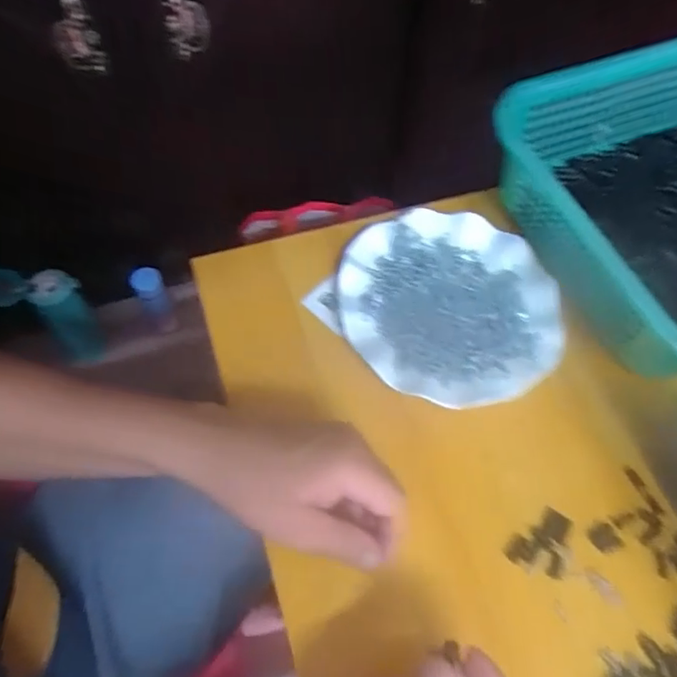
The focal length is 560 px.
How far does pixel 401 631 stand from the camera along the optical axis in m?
0.384

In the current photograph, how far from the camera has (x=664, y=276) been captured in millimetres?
494

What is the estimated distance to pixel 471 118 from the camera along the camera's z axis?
74.5 cm

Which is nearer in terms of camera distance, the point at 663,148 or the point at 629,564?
the point at 629,564

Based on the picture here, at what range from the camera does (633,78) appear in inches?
20.66

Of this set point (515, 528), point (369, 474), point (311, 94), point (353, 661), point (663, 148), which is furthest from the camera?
point (311, 94)

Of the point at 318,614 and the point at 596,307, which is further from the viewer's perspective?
the point at 596,307

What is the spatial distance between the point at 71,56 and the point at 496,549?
636 millimetres

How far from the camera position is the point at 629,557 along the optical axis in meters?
0.411

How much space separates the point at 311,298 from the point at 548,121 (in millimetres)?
285

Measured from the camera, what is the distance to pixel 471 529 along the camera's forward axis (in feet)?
1.352

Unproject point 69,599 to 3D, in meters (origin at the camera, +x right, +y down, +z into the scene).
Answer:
(-0.198, 0.190, 0.422)

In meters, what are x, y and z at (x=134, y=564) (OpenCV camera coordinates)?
(-0.179, 0.196, 0.502)

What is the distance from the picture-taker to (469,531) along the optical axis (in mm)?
412

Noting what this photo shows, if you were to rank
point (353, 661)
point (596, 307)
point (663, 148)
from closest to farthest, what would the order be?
1. point (353, 661)
2. point (596, 307)
3. point (663, 148)

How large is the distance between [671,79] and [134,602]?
2.336 ft

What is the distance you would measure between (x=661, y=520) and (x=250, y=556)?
336 millimetres

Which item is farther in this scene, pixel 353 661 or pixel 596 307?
pixel 596 307

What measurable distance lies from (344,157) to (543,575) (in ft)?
2.041

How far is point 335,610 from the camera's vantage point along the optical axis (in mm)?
386

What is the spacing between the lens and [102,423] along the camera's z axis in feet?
1.135

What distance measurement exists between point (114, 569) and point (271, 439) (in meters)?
0.264

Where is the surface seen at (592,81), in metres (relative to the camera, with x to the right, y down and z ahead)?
(0.236, -0.241, 0.508)
